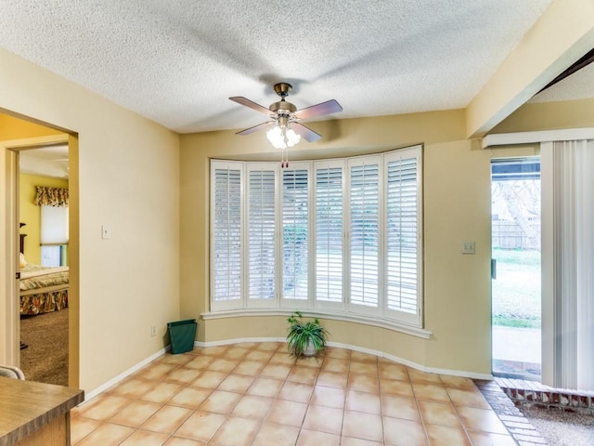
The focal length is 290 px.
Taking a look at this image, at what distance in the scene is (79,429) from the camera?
2.03 metres

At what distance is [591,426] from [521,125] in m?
2.47

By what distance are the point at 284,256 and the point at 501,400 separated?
2.43m

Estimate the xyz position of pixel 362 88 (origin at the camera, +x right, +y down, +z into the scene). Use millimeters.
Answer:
(548, -1123, 2445)

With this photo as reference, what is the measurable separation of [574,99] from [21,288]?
7437 mm

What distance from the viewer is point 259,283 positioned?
143 inches

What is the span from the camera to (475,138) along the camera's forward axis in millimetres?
2752

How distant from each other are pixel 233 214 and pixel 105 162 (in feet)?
4.67

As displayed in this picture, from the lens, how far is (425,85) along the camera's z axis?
7.77 ft

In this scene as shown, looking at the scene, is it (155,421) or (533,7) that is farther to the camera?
(155,421)

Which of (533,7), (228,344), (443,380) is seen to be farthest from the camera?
(228,344)

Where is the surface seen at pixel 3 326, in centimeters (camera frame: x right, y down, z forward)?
(-266, 94, 265)

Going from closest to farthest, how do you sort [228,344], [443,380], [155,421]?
[155,421] < [443,380] < [228,344]

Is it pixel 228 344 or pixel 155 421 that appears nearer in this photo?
pixel 155 421

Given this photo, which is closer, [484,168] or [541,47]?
[541,47]

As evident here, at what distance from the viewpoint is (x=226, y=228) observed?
3.57 m

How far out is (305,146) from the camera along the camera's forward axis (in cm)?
323

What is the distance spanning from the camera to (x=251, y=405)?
2.31m

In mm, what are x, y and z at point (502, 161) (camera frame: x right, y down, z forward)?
(1944, -584, 2762)

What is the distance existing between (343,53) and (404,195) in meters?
1.62

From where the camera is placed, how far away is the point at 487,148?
2.72 m

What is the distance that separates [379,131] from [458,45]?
3.95ft

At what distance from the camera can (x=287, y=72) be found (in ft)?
7.08
